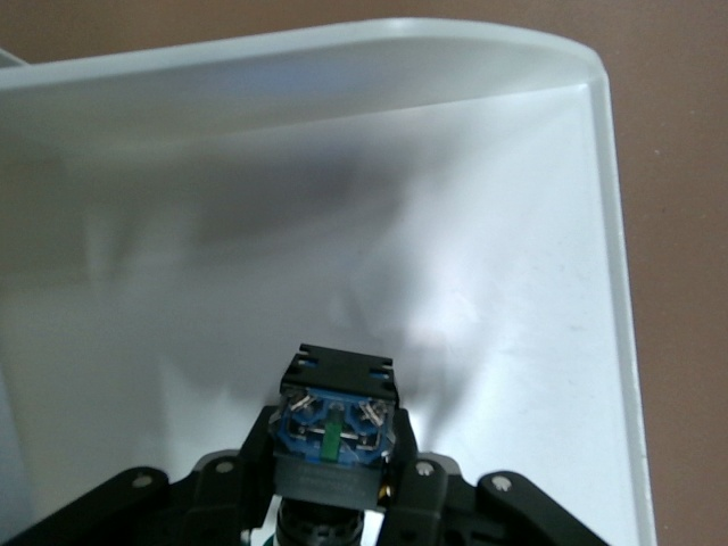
Estimate how far from the lens the button at (330, 427) is.
A) 9.6in
B) 4.9in
B)
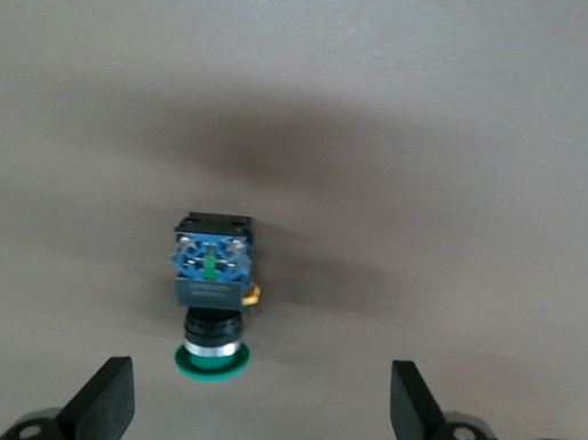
Estimate how far from the lens point (158, 287) is.
A) 16.0in
B) 9.4in
B)
